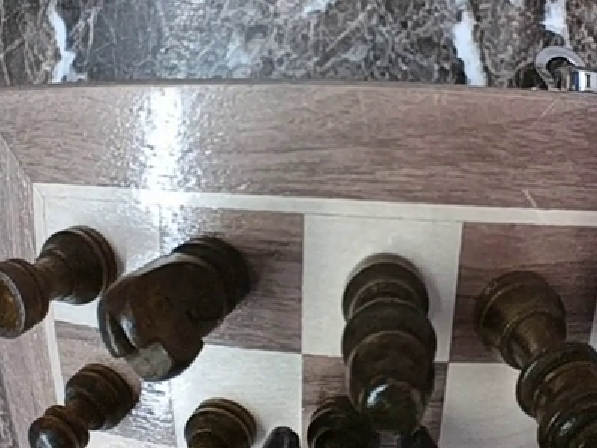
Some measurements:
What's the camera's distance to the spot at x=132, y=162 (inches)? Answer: Maybe 4.1 in.
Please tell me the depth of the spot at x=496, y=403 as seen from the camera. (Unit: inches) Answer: About 4.0 in from the camera.
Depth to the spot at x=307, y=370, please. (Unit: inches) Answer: Estimated at 4.2 in.
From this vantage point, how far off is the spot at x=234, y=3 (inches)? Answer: Looks like 4.9 in.
